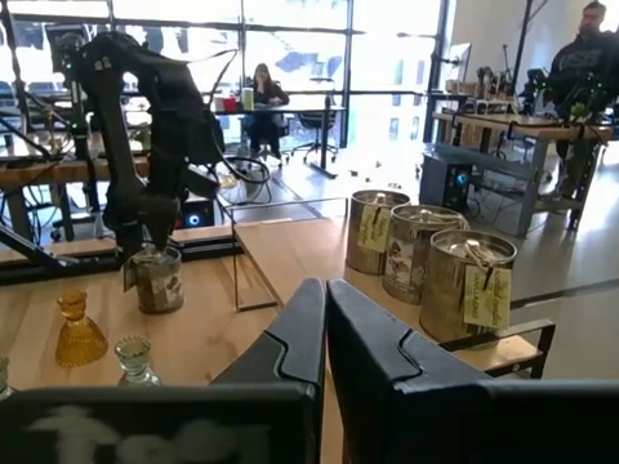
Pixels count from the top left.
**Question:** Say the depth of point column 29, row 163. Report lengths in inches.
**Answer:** I'd say 64.7 in.

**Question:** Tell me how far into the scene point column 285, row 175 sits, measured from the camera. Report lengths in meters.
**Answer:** Its depth is about 4.106 m.

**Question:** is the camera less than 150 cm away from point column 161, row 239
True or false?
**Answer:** true

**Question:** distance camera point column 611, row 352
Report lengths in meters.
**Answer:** It's roughly 2.014 m from the lens.

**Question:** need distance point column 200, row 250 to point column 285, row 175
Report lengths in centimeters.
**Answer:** That's roughly 327.0 cm.

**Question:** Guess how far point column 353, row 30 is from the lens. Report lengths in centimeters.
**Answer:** I'd estimate 445.8 cm.

